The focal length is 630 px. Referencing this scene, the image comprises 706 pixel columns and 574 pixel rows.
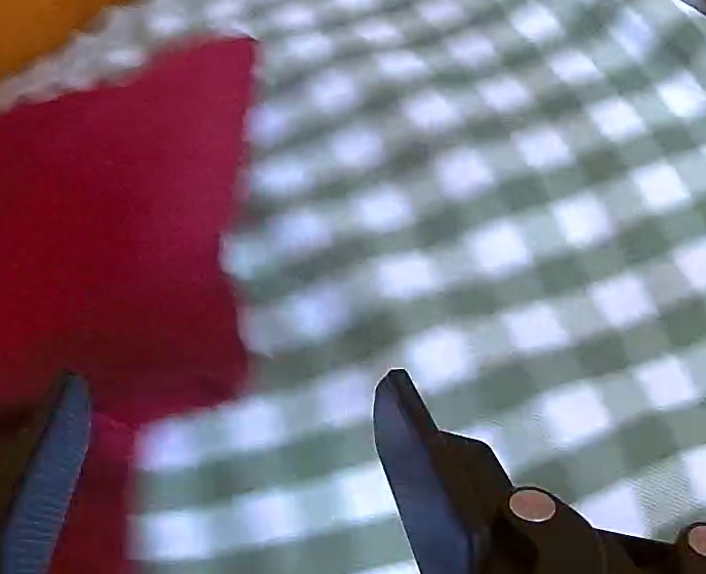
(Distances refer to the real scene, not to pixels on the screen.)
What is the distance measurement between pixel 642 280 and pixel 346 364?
9.1 centimetres

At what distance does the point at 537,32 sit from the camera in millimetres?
219

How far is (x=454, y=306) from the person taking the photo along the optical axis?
7.13 inches

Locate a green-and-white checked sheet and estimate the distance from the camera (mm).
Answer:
[589, 282], 174 mm

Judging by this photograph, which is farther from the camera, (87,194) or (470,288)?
(87,194)

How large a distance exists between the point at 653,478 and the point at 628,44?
0.483 ft

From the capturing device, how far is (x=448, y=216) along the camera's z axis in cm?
19.6

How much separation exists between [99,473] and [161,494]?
0.86 inches

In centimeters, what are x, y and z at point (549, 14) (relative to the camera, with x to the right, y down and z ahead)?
(8.0, -10.1, 21.9)

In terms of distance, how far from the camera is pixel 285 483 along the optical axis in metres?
0.176

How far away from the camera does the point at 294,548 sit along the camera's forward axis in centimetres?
16.6

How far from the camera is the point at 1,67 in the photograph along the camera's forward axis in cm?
36.2

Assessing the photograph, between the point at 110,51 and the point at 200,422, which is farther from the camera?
the point at 110,51

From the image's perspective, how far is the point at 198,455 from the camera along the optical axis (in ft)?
0.606

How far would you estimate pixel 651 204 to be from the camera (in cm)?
17.9

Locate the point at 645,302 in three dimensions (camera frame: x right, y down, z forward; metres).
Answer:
(0.084, 0.006, 0.167)

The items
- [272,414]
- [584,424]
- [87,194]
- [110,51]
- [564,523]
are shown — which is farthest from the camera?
[110,51]

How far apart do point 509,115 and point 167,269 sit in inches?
5.07
